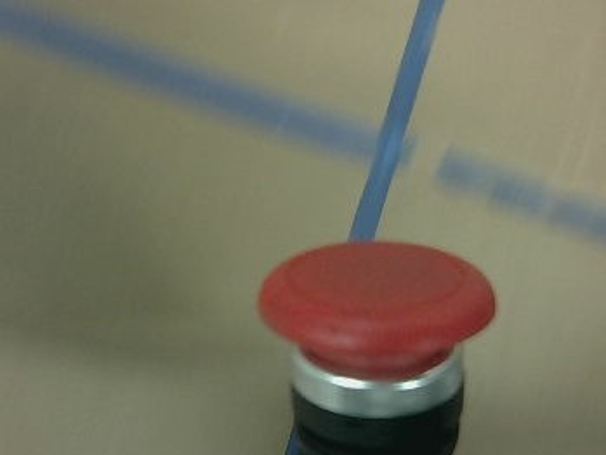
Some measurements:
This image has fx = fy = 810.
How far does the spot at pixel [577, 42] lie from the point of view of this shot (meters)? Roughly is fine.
0.34
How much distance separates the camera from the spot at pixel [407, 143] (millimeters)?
320
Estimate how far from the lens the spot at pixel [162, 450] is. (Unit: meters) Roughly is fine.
0.30
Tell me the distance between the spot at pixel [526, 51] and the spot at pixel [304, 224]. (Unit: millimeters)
118
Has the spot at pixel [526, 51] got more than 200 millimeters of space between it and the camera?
yes
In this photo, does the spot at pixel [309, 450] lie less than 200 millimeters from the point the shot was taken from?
yes
